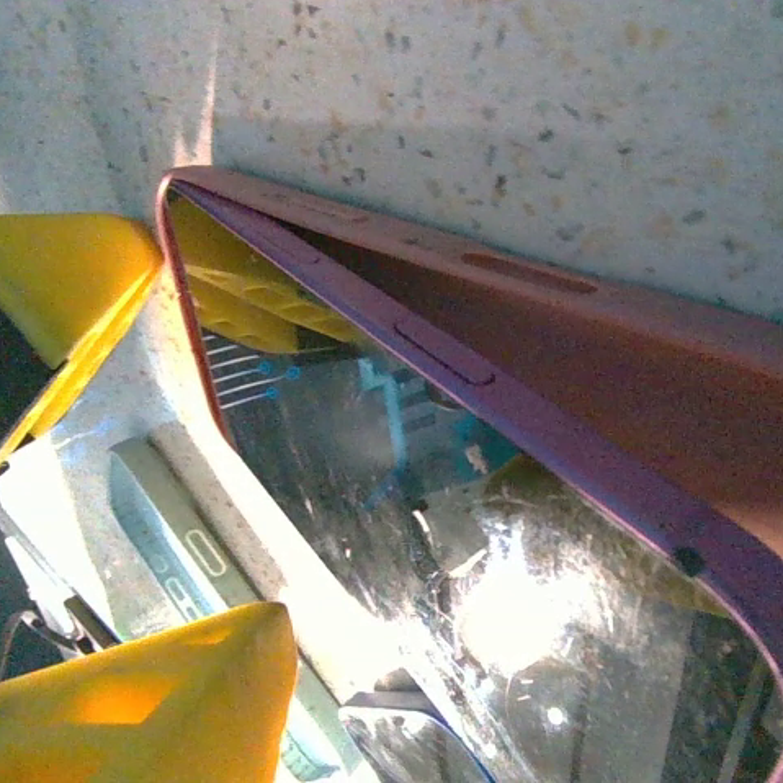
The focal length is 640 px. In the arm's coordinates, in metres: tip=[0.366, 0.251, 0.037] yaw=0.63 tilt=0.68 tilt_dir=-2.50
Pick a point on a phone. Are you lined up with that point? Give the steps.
Phone: at (492, 587)
Going straight down, the gripper lands at: (487, 634)
Gap right in the image: about 0.001 m
Gap up in the image: about 0.010 m
Image right, in the arm's axes = (cos(yaw), sin(yaw)) = (cos(0.63), sin(0.63)) = (0.808, 0.589)
Image up, in the arm's axes = (-sin(yaw), cos(yaw)) = (-0.589, 0.808)
Move = gap right * image right + gap up * image up = 0.001 * (0.808, 0.589) + 0.010 * (-0.589, 0.808) = (-0.005, 0.009) m
New position = tip + move = (0.366, 0.251) + (-0.005, 0.009) = (0.361, 0.260) m
Distance to move = sqrt((-0.005)^2 + 0.009^2) = 0.010 m
Lined up (within 0.02 m)? 0.010 < 0.02, so yes
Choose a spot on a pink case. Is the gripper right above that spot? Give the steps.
Pink case: at (689, 425)
Going straight down, the gripper lands at: (487, 634)
Gap right in the image: about 0.017 m
Gap up in the image: about 0.031 m
Image right, in the arm's axes = (cos(yaw), sin(yaw)) = (cos(0.63), sin(0.63)) = (0.808, 0.589)
Image up, in the arm's axes = (-sin(yaw), cos(yaw)) = (-0.589, 0.808)
Move = gap right * image right + gap up * image up = 0.017 * (0.808, 0.589) + 0.031 * (-0.589, 0.808) = (-0.005, 0.035) m
New position = tip + move = (0.366, 0.251) + (-0.005, 0.035) = (0.361, 0.286) m
Distance to move = sqrt((-0.005)^2 + 0.035^2) = 0.035 m
Lined up (within 0.02 m)? 0.035 >= 0.02, so no
